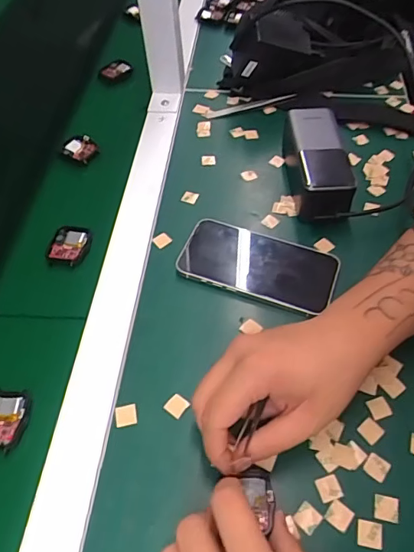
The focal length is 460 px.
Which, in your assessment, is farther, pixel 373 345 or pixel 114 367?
pixel 114 367

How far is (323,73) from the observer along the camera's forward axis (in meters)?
0.579

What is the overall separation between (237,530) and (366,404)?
159mm

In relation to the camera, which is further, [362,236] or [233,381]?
[362,236]

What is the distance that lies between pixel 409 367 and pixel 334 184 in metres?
0.179

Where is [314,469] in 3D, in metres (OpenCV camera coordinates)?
(0.079, 0.140, 0.336)

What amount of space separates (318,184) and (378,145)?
0.166 m

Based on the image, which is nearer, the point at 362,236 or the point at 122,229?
the point at 362,236

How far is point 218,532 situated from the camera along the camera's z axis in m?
0.257

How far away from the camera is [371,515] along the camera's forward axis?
1.042ft

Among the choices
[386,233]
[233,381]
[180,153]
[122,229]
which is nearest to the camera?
[233,381]

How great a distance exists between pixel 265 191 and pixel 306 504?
32.0 centimetres

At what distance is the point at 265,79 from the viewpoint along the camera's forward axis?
58.8 centimetres

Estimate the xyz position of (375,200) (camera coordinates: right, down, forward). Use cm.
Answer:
(18.5, -8.2, 49.5)

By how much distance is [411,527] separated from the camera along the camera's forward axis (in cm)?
31.3

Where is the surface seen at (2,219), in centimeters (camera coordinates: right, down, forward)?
(-39.8, -11.1, 91.0)

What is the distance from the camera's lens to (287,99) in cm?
59.0

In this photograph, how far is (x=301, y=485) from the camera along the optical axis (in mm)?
331

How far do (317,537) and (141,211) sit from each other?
0.478m

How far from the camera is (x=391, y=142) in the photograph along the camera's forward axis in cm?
55.5

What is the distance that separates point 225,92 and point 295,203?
22.5 cm

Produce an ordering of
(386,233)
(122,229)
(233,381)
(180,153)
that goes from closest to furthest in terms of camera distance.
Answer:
1. (233,381)
2. (386,233)
3. (180,153)
4. (122,229)

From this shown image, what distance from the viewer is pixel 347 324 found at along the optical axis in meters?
0.325
